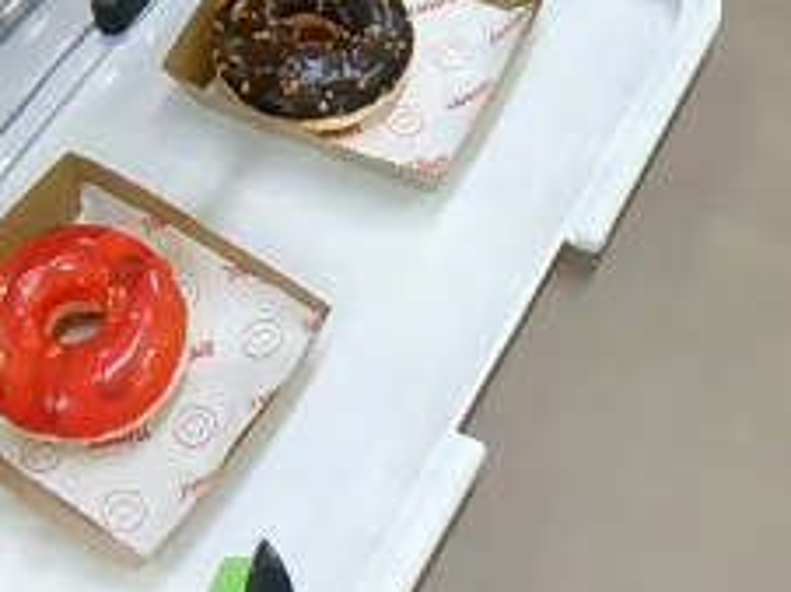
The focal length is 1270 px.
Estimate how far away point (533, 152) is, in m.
0.575
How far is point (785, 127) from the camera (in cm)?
60.2
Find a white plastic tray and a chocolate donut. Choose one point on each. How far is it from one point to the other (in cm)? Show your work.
White plastic tray: at (358, 474), depth ≈ 48.8 cm
Chocolate donut: at (309, 36), depth ≈ 57.3 cm
Gap across the image ≈ 18.4 cm
Depth gap = 57.3 − 48.8 = 8.5 cm
Straight-line distance = √(gap across the image² + depth gap²) = √(18.4² + 8.5²) = 20.3 cm
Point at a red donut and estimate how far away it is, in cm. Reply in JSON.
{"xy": [78, 334], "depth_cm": 49.9}
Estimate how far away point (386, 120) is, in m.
0.577
